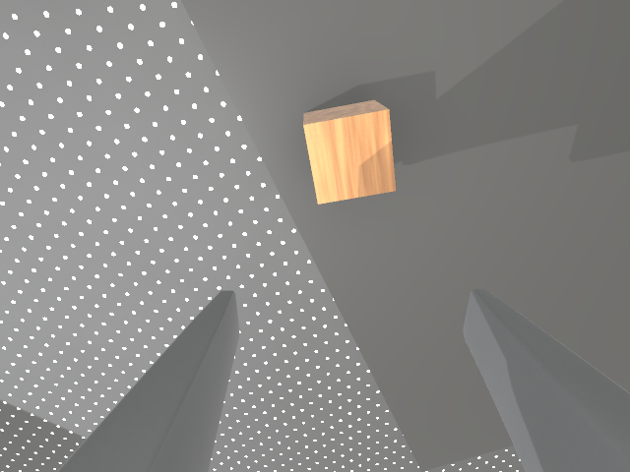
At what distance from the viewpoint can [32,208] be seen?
180mm

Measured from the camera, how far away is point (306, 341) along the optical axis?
22.0 centimetres

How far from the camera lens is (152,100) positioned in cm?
16.0

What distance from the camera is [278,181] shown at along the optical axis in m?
0.176

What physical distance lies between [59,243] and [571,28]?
25.3cm

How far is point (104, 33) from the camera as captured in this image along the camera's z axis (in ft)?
0.486

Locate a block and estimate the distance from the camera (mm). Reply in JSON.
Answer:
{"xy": [350, 150], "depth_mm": 139}

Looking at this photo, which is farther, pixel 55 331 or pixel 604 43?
pixel 55 331

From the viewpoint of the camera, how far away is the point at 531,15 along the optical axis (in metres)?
0.148

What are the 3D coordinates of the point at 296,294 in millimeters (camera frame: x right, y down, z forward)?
(-10, 32, 205)

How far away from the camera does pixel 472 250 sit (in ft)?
0.639

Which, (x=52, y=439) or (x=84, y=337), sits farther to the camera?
(x=52, y=439)

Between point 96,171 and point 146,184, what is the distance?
22mm

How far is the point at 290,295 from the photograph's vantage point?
0.206 meters

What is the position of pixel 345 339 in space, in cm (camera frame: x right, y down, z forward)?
(1.8, 6.2, 22.1)

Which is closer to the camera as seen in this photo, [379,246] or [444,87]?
[444,87]

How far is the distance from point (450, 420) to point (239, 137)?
0.750 ft

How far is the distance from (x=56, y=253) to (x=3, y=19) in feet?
0.344
